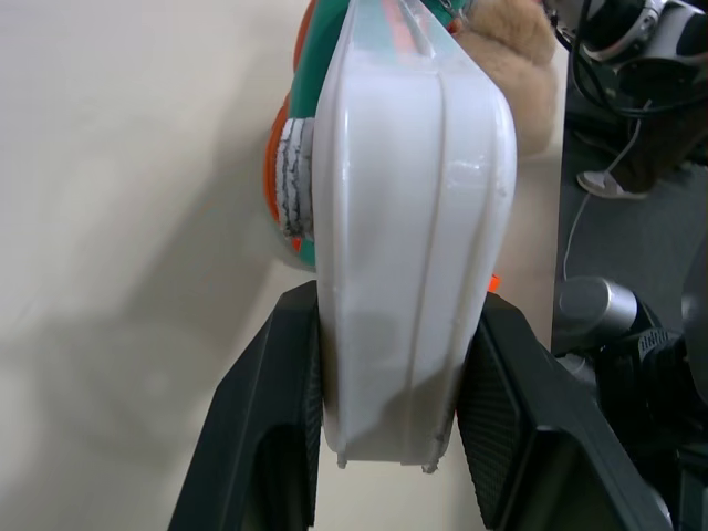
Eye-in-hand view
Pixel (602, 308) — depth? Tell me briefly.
Somewhere near 21 in.
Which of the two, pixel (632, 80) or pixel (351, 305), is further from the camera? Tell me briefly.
Pixel (632, 80).
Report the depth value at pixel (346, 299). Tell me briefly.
About 3 in from the camera.
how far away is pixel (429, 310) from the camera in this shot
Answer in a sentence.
I'd say 3 in.
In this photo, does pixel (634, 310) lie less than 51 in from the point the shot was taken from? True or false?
true
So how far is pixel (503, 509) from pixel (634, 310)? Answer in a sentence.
I get 22 in.
